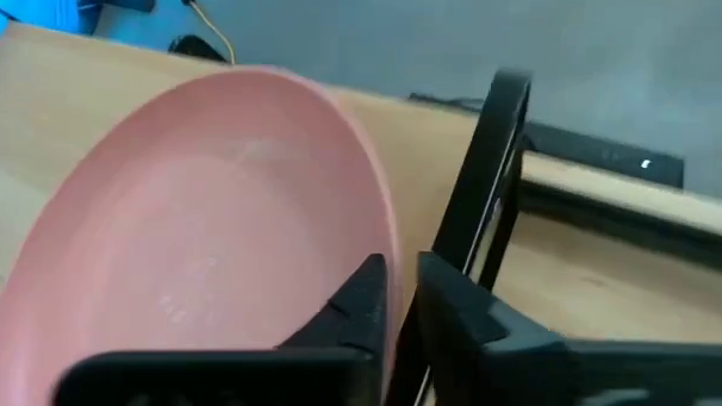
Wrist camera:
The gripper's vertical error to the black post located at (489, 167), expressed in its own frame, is 24 millimeters up.
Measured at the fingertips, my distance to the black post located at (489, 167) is 41 millimeters.
